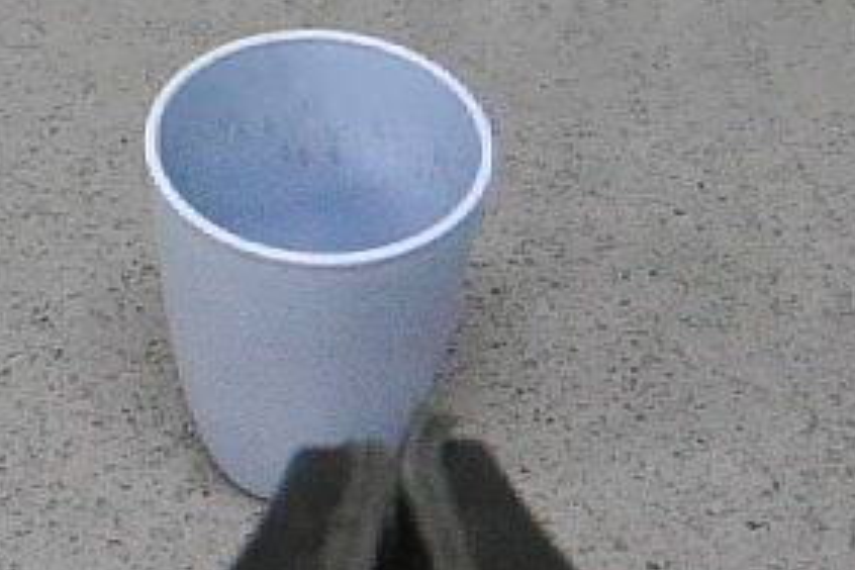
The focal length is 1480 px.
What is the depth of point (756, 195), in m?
0.487
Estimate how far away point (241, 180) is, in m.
0.373
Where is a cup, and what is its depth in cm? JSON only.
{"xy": [319, 159], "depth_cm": 37.9}
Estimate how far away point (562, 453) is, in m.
0.404
